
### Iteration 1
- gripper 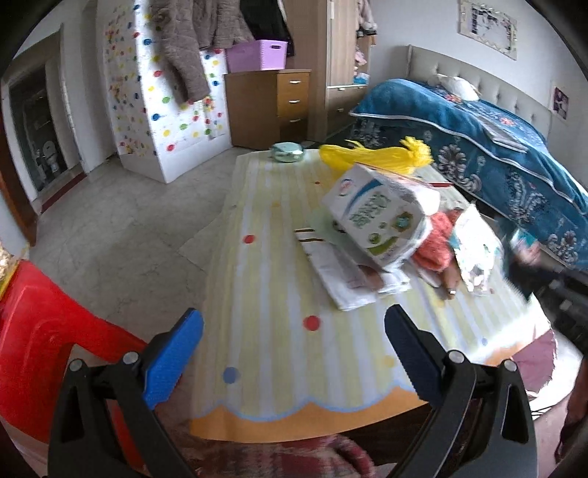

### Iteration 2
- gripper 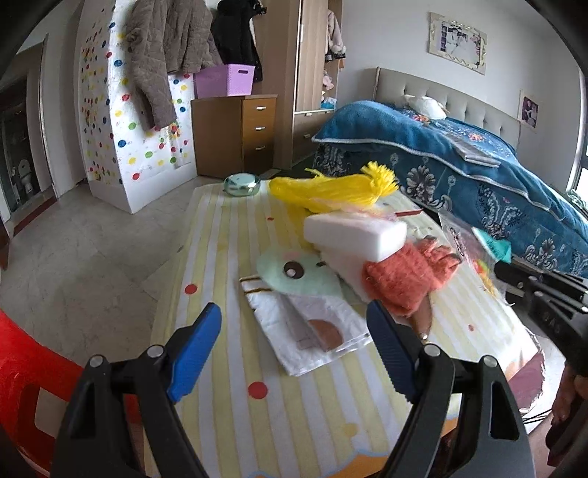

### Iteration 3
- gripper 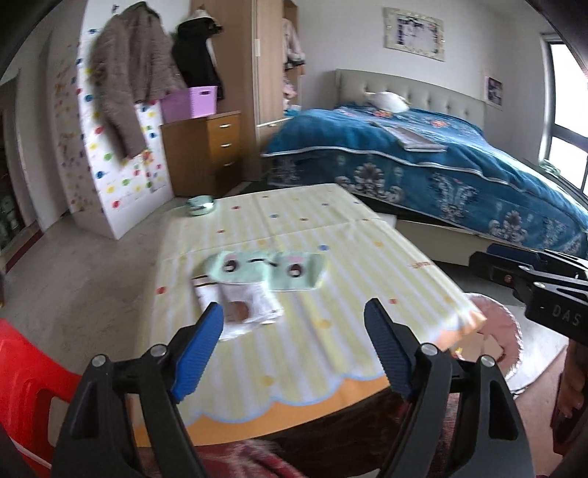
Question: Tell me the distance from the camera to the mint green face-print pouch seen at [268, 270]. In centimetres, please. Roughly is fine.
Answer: 29

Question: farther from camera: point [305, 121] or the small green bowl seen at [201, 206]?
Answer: point [305, 121]

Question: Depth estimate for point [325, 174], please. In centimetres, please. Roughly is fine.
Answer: 64

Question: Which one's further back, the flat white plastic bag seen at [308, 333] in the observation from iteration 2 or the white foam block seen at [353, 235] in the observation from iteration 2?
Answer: white foam block

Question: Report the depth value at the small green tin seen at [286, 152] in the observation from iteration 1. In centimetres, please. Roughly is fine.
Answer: 37

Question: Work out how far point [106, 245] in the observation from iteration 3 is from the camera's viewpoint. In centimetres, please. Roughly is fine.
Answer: 102

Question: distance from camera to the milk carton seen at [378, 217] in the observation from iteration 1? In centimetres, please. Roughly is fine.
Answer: 20

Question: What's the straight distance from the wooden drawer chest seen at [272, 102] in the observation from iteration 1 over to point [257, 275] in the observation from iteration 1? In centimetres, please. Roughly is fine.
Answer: 123

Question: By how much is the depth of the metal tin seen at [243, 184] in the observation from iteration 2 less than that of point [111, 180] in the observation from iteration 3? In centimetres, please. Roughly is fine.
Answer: 57

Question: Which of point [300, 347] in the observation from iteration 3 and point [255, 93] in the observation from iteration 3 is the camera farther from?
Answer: point [255, 93] in the observation from iteration 3

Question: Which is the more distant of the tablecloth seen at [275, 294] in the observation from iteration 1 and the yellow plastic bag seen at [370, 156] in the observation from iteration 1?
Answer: yellow plastic bag

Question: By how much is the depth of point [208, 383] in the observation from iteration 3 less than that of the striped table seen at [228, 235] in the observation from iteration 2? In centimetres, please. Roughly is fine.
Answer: 11

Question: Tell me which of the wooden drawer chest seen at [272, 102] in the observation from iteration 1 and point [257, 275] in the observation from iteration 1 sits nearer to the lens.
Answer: point [257, 275] in the observation from iteration 1

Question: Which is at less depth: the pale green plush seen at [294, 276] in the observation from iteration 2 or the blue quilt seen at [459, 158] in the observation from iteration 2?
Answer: pale green plush

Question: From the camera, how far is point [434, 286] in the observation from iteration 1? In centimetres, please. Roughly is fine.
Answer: 20

